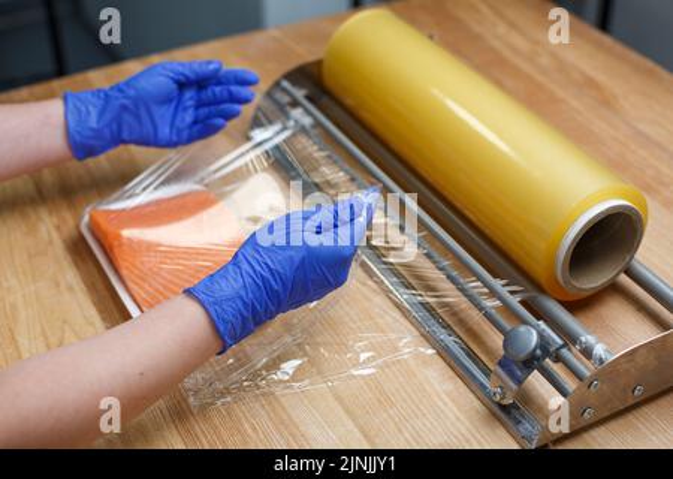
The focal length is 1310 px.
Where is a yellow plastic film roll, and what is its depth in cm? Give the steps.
Pixel: (486, 156)
Endpoints: (337, 33), (624, 267)
Span in pixels = sqrt((624 - 337)^2 + (267 - 33)^2) = 370 px
Real span: about 37.6 cm
Distance from the camera = focal length * real span / span in pixels = 1310 * 37.6 / 370 = 133.1 cm
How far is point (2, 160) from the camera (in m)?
1.41
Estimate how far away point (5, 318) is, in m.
1.30
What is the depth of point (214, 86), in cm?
150.0
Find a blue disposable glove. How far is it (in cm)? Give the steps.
Pixel: (157, 107)
Endpoints: (68, 129), (257, 81)
Span in pixels = sqrt((257 - 68)^2 + (129 - 81)^2) = 195 px
Real span: about 22.0 cm
Distance from the camera = focal length * real span / span in pixels = 1310 * 22.0 / 195 = 147.8 cm
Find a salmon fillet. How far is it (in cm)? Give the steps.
Pixel: (168, 243)
Endpoints: (108, 255), (241, 229)
Span in pixels = sqrt((241 - 108)^2 + (255 - 229)^2) = 136 px
Real span: about 14.0 cm
Distance from the camera = focal length * real span / span in pixels = 1310 * 14.0 / 136 = 134.9 cm
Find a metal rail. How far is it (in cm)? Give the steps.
Pixel: (432, 226)
Endpoints: (283, 80), (585, 376)
Span in pixels = sqrt((585 - 283)^2 + (376 - 80)^2) = 423 px
Real span: about 41.0 cm
Distance from the camera = focal length * real span / span in pixels = 1310 * 41.0 / 423 = 127.0 cm
